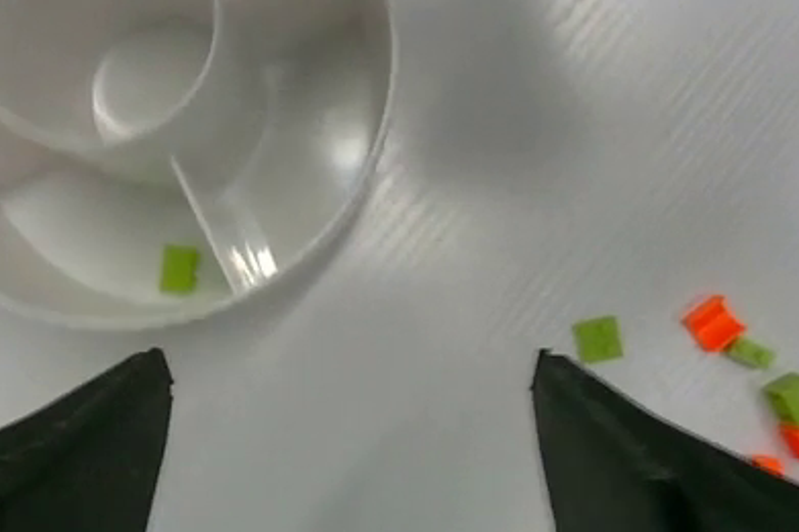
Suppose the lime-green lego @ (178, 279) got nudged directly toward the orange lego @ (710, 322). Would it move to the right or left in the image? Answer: right
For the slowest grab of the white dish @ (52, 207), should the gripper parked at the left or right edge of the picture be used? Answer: right
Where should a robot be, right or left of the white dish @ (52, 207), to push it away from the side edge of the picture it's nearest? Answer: left
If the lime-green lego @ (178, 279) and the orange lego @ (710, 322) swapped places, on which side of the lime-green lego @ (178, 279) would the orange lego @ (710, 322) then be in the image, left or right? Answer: left
